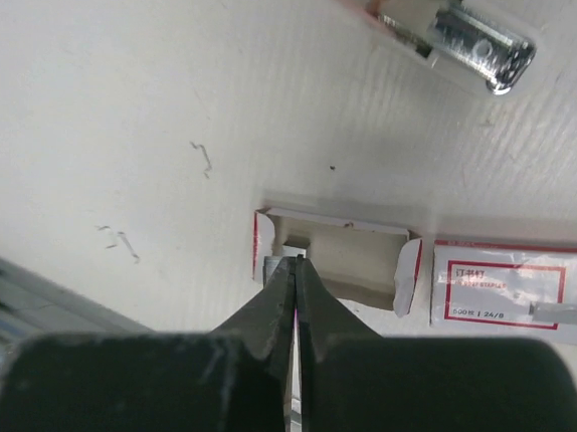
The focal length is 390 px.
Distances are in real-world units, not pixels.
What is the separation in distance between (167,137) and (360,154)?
0.326 feet

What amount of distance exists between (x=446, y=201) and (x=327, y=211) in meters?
0.053

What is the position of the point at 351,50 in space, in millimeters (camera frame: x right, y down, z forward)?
(26, -68, 161)

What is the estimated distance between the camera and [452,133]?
0.513ft

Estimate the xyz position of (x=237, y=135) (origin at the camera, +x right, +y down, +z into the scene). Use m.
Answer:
(-0.024, -0.039, 0.189)

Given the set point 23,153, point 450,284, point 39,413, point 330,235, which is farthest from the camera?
point 23,153

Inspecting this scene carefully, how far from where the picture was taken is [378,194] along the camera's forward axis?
17.4cm

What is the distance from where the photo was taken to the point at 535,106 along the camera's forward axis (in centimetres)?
14.4

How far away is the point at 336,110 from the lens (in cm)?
16.9

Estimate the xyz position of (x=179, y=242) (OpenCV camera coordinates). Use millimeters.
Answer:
(-60, 15, 219)

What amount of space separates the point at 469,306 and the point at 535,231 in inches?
1.61

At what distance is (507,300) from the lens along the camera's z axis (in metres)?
0.153

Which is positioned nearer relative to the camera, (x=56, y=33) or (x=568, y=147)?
(x=568, y=147)

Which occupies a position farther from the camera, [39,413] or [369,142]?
[369,142]

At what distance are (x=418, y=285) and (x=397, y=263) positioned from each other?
1.4 centimetres

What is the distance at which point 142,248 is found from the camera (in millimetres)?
229

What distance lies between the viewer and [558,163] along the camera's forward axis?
0.481 feet

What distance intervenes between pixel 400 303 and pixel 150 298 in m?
0.149

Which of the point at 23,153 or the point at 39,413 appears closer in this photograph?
the point at 39,413

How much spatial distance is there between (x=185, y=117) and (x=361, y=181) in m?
0.092

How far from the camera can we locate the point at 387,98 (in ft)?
0.529

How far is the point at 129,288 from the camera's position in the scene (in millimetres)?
243

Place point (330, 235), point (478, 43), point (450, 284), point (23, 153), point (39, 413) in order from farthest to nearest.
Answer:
point (23, 153)
point (330, 235)
point (450, 284)
point (478, 43)
point (39, 413)
